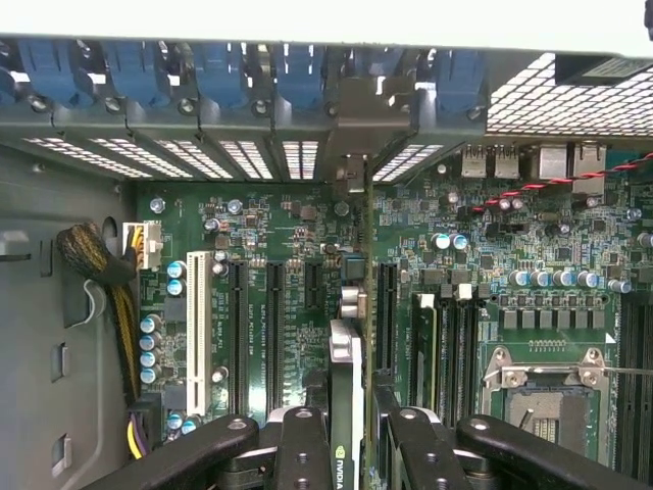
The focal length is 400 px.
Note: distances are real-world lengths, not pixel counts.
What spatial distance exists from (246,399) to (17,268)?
13.0 centimetres

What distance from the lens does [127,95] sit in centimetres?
10.3

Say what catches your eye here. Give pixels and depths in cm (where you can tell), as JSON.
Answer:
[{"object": "gpu", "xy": [348, 352]}, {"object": "green board", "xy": [265, 230], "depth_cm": 22.2}]

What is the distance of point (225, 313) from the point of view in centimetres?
22.2

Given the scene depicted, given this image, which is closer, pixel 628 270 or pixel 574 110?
pixel 574 110

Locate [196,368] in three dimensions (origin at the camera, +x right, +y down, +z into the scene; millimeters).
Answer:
(-68, 62, 212)

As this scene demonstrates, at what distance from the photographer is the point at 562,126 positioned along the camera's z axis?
0.177m

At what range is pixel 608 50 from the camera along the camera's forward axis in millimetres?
75

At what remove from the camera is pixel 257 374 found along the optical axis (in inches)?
8.78

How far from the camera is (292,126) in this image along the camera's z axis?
0.375ft

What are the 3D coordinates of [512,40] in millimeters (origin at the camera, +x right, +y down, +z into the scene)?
(35, -39, 74)

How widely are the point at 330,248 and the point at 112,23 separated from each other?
16.1 centimetres

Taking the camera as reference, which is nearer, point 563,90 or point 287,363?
point 563,90

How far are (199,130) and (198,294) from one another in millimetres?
116

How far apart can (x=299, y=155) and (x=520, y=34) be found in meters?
0.088

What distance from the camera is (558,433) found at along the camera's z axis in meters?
0.231

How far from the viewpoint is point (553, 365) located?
230mm
